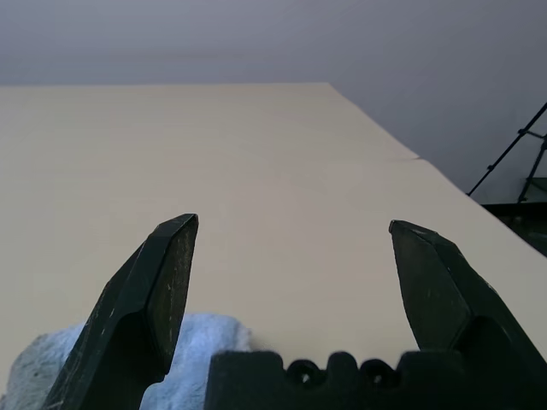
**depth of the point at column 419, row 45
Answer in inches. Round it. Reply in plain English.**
The point at column 419, row 45 lies at roughly 39in from the camera.

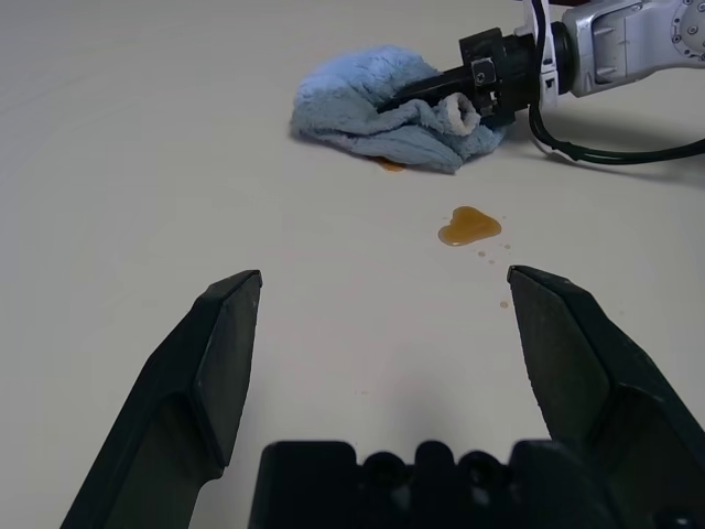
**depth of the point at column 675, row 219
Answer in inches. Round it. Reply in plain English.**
The point at column 675, row 219 lies at roughly 11in from the camera.

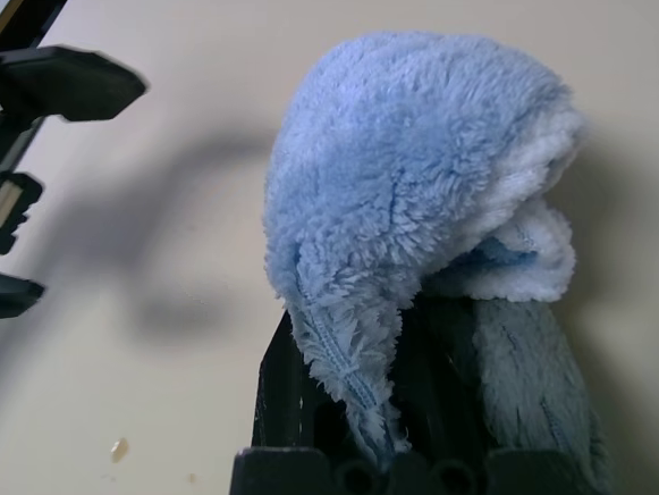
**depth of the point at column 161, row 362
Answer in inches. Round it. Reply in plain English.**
The point at column 161, row 362 lies at roughly 7in from the camera.

